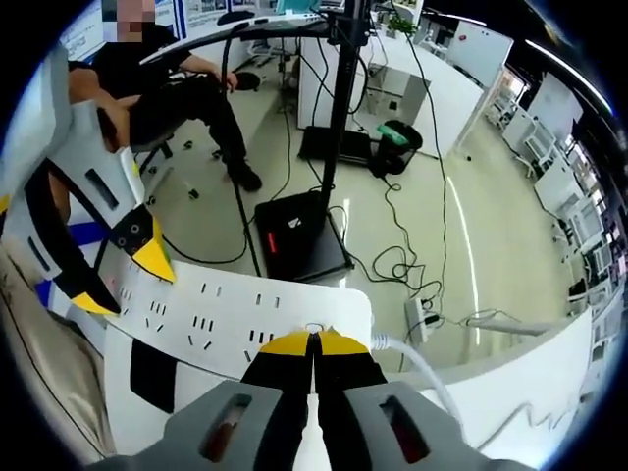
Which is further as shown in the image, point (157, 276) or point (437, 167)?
point (437, 167)

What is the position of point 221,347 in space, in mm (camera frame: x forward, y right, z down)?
(109, -59, 70)

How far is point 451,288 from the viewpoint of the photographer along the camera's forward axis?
912mm

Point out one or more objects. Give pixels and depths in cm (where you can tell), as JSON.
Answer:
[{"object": "white cord", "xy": [422, 368]}, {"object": "strip", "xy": [245, 314], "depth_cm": 12.2}, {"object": "seated person", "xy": [167, 93]}]

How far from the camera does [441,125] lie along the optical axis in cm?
112.0

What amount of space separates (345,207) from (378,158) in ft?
1.41

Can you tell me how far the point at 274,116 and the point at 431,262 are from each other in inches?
62.39

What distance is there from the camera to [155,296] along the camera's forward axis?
0.389ft

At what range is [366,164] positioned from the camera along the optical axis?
1.25m

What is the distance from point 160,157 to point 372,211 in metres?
1.59

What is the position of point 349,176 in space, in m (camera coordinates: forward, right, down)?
(1.223, 0.224, -0.384)

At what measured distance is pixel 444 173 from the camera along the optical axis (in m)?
1.34

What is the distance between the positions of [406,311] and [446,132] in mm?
1302

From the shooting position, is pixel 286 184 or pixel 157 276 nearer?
pixel 157 276

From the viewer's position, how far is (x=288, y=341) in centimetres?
9.1

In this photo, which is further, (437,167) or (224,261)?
(437,167)

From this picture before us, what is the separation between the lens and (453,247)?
103.2 centimetres

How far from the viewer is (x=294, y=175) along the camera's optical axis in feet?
3.93
